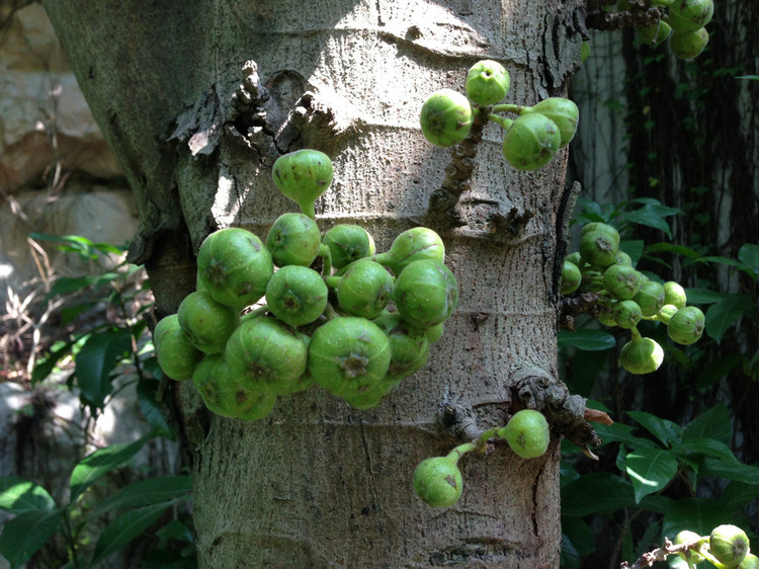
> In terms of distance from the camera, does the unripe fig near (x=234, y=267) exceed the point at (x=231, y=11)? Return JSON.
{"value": false}
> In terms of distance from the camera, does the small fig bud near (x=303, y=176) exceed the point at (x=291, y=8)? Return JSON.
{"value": false}
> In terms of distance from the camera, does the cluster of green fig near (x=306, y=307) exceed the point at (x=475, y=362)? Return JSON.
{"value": false}
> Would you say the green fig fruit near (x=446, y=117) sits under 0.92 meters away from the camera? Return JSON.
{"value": true}
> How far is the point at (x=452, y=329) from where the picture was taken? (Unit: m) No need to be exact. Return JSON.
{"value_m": 0.53}
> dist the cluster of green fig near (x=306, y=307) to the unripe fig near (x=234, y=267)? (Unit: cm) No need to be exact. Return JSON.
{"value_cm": 3}
